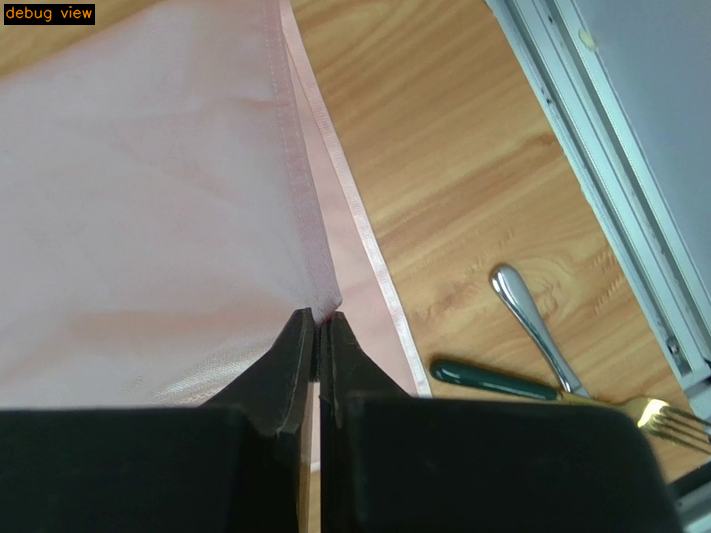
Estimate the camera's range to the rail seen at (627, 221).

~32.2cm

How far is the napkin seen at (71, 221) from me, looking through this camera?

~25.1cm

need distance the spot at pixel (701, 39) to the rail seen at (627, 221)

~10.9cm

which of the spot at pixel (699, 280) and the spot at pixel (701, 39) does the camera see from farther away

the spot at pixel (699, 280)

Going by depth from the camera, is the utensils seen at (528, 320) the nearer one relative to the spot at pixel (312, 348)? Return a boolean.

false

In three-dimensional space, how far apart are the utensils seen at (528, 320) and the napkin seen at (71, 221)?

~27.6cm

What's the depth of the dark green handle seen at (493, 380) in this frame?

~30.4cm

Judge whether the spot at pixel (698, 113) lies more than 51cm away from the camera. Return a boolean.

false

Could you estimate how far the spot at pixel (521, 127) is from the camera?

~28.3cm

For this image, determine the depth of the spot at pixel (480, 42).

~27.0cm

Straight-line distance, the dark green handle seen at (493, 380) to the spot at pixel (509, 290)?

~5.7cm

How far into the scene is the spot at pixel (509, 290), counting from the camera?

~30.0cm

